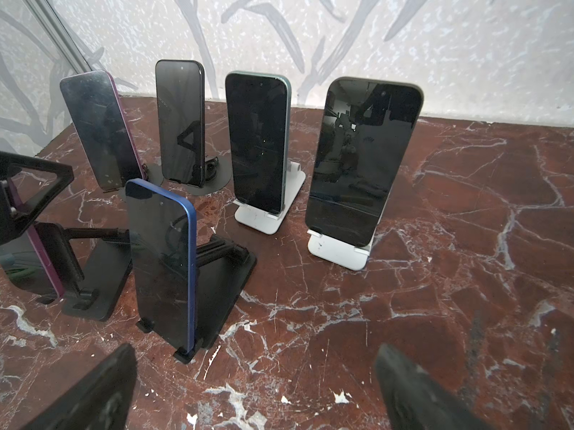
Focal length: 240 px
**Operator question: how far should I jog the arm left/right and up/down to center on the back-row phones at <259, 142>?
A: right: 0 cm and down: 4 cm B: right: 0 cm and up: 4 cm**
B

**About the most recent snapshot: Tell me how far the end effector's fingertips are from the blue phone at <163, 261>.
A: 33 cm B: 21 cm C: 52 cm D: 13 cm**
D

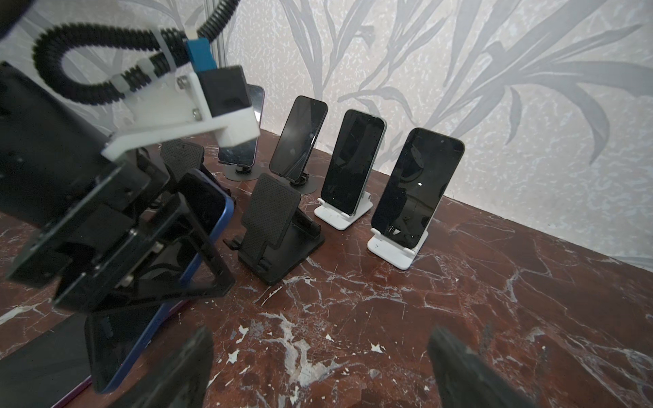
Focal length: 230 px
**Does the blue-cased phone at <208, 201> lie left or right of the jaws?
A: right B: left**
B

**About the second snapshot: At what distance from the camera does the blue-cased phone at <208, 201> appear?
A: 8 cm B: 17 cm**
B

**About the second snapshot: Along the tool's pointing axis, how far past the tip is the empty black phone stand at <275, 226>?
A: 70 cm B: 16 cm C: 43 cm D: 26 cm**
B

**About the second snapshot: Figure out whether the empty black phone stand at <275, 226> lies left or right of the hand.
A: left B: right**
A

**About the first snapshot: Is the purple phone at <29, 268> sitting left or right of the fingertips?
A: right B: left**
B

